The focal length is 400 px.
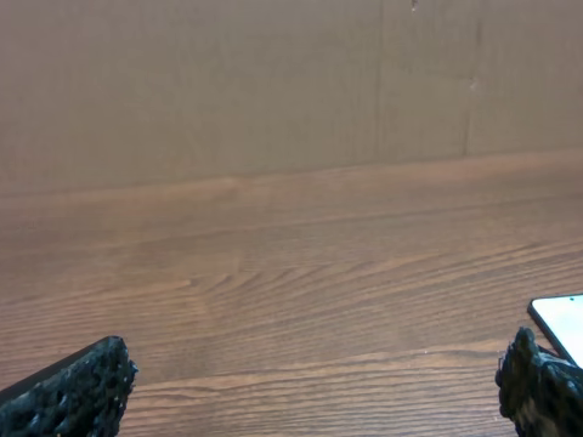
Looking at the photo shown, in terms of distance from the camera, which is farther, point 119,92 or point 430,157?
point 430,157

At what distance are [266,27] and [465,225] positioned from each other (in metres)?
0.37

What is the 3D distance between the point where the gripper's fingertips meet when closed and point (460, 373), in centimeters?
23.2

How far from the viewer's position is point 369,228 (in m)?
0.46

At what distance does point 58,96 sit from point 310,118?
13.82 inches

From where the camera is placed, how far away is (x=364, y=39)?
21.39 inches

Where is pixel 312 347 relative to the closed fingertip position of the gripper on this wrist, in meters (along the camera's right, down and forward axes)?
(0.011, 0.069, 0.219)

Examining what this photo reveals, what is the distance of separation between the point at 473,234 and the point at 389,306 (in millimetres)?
154

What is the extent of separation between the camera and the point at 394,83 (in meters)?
0.57

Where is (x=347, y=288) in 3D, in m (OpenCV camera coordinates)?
(0.054, 0.067, 0.373)

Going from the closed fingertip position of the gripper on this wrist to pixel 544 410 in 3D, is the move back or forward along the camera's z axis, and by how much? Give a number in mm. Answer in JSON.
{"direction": "back", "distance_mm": 17}

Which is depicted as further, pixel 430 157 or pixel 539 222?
pixel 430 157

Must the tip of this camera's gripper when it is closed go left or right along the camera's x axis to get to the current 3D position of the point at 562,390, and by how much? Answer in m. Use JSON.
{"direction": "right", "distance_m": 0.046}

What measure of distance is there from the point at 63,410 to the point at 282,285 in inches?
12.24

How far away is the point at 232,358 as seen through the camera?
1.030 feet

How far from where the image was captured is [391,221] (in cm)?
46.9

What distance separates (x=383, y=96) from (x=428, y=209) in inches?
7.78

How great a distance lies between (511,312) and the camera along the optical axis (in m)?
0.32

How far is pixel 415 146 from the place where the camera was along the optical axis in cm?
61.8

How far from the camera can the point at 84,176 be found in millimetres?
626

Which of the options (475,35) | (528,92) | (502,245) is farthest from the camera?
(528,92)

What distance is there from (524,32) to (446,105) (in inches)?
5.70

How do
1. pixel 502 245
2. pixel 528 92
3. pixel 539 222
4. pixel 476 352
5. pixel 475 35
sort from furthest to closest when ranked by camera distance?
pixel 528 92 → pixel 475 35 → pixel 539 222 → pixel 502 245 → pixel 476 352

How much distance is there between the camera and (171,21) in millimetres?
528

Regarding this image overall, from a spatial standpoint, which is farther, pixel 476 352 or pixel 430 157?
pixel 430 157

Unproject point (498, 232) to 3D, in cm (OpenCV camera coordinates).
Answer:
(23.4, 1.6, 42.7)

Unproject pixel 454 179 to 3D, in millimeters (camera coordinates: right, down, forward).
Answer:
(237, -57, 553)
